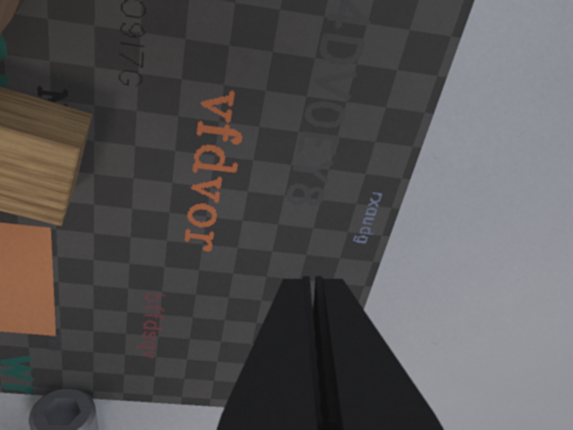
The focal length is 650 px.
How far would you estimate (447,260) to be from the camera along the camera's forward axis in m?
0.289

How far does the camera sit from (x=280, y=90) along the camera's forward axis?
234 millimetres

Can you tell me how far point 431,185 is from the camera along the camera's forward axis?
26.4 cm

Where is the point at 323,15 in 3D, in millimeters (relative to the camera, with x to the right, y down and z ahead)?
(12, -66, 218)

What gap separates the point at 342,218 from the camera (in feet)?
0.889

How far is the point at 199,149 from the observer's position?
0.810 feet

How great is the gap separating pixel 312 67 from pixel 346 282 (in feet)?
0.348

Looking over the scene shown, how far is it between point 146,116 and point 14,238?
0.082m

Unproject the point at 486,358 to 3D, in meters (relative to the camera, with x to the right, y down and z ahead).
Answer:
(0.101, 0.073, 0.333)

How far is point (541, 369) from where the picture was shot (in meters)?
0.340

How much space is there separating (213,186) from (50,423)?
155mm

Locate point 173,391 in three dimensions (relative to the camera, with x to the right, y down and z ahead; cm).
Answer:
(-5.8, 9.0, 33.4)

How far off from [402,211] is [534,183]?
0.177 feet

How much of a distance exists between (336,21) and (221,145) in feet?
0.205

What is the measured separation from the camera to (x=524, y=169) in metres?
0.261

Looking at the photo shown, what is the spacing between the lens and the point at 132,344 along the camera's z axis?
1.021ft

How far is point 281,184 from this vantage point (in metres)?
0.259
